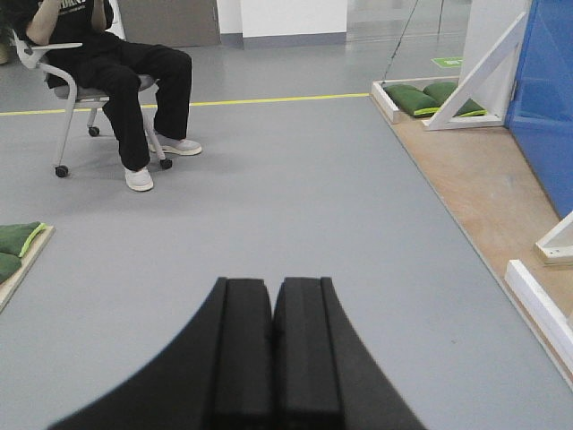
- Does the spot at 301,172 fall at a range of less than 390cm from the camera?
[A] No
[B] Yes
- [B] Yes
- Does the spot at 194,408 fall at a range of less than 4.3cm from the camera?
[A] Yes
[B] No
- [B] No
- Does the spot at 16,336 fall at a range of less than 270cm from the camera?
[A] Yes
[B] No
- [A] Yes
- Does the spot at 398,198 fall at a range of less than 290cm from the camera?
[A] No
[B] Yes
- [B] Yes
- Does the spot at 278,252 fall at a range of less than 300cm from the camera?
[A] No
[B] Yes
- [B] Yes
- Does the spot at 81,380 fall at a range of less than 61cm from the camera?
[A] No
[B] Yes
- [A] No
